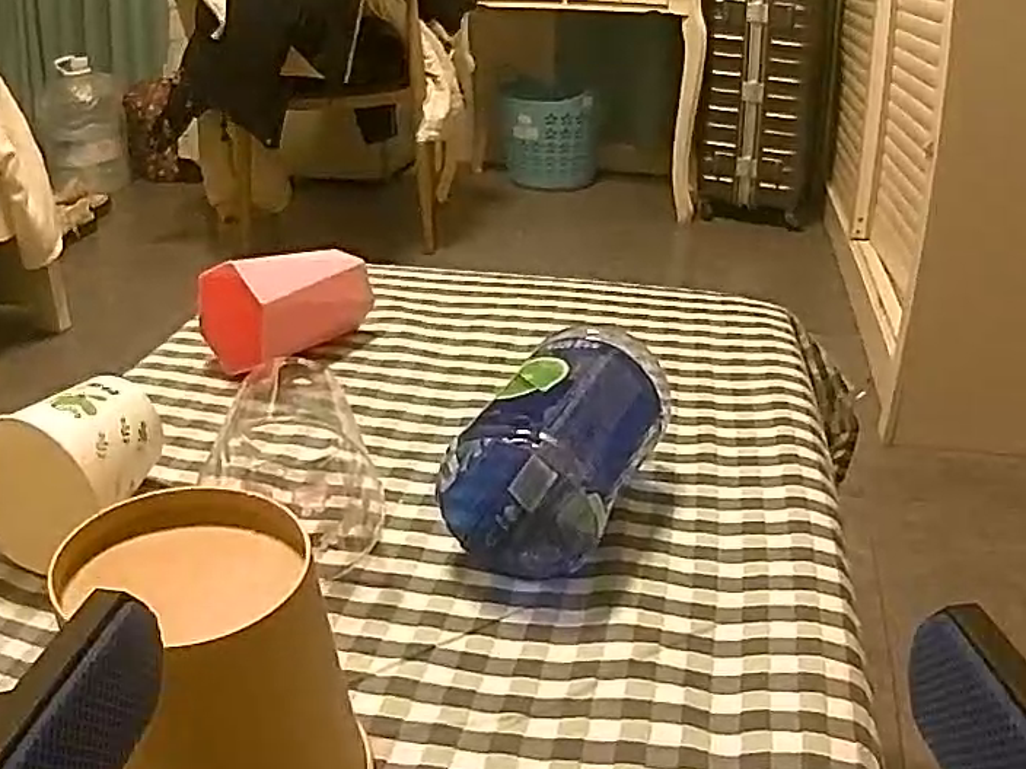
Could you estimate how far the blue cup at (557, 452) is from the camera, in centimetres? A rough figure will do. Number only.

33

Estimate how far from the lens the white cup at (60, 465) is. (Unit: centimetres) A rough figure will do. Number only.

31

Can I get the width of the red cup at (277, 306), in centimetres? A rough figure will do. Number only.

6

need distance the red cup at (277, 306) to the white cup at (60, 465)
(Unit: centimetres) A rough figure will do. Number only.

19

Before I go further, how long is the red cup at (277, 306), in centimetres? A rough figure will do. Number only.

11

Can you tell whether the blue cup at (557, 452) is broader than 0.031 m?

yes

